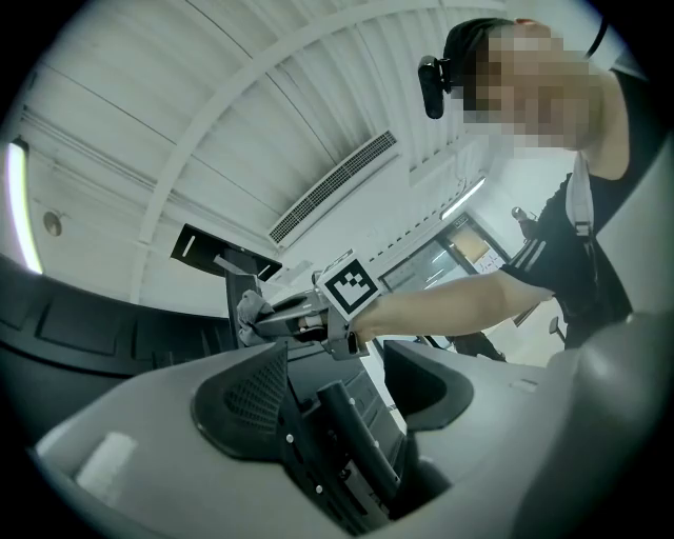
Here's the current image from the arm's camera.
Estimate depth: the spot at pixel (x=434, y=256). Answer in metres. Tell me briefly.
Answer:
The depth of the spot at pixel (x=434, y=256) is 3.457 metres.
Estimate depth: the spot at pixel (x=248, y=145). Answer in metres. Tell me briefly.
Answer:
The depth of the spot at pixel (x=248, y=145) is 0.917 metres.
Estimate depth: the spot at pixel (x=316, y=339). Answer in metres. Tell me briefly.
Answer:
The depth of the spot at pixel (x=316, y=339) is 0.242 metres.
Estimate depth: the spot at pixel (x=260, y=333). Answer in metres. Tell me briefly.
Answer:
The depth of the spot at pixel (x=260, y=333) is 0.212 metres.
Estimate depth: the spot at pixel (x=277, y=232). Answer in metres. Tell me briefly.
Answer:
The depth of the spot at pixel (x=277, y=232) is 1.387 metres.
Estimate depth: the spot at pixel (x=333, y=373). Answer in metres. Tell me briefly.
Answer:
The depth of the spot at pixel (x=333, y=373) is 0.441 metres.
